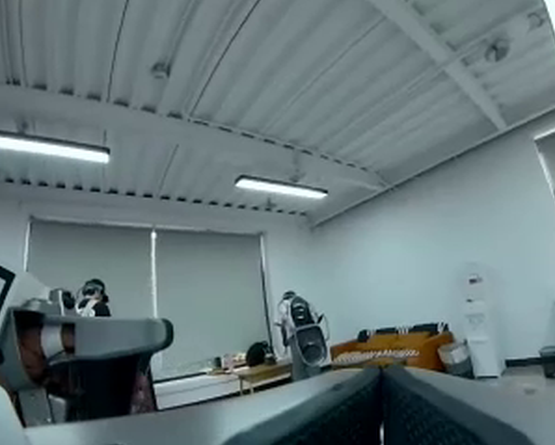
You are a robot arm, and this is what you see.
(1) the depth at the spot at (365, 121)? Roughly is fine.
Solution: The spot at (365, 121) lies at roughly 2.7 m from the camera.
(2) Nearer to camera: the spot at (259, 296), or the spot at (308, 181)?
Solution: Of the spot at (259, 296) and the spot at (308, 181), the camera is closer to the spot at (308, 181).
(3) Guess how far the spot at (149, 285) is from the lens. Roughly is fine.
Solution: The range from the camera to the spot at (149, 285) is 4.3 m.
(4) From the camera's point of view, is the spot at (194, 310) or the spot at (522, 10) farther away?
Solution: For the spot at (522, 10) versus the spot at (194, 310), the deeper object is the spot at (194, 310).
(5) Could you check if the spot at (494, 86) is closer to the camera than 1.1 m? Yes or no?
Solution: No
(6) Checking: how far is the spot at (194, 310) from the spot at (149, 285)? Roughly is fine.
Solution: The spot at (194, 310) and the spot at (149, 285) sit about 0.7 m from each other.
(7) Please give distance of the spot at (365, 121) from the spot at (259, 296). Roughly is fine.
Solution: A string stretched from the spot at (365, 121) to the spot at (259, 296) would measure 3.4 m.
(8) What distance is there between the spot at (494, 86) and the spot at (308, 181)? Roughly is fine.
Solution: distance from the spot at (494, 86) to the spot at (308, 181) is roughly 2.8 m
